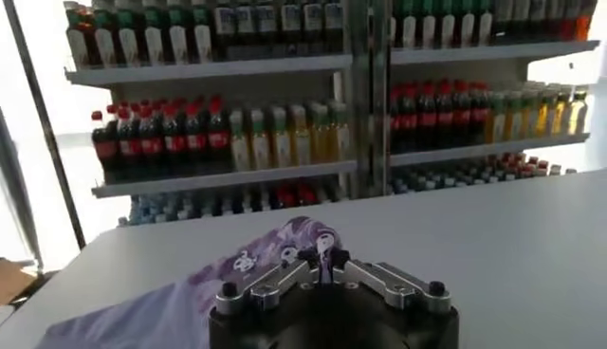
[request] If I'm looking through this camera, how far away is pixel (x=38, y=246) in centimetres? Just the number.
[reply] 166.8
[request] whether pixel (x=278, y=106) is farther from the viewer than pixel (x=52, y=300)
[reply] yep
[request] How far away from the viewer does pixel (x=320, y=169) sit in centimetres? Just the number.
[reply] 109.5
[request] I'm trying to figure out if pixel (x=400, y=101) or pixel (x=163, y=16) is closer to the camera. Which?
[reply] pixel (x=163, y=16)
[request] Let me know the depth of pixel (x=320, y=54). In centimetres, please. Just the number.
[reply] 105.9
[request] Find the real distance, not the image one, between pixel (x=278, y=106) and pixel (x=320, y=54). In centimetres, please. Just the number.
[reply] 23.9
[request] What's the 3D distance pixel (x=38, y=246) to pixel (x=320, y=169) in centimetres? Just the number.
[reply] 164.0
